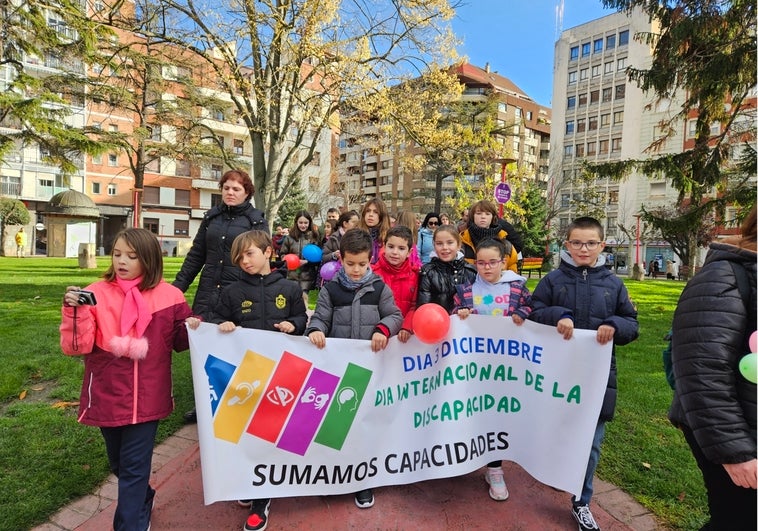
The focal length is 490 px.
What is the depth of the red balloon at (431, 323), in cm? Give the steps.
Edges: (430, 303), (430, 344)
Actual size ≈ 24.1 cm
Size in the image = 344 - 303 = 41 px
Distance = focal length × actual size / size in the image = 490 × 24.1 / 41 = 288.0 cm
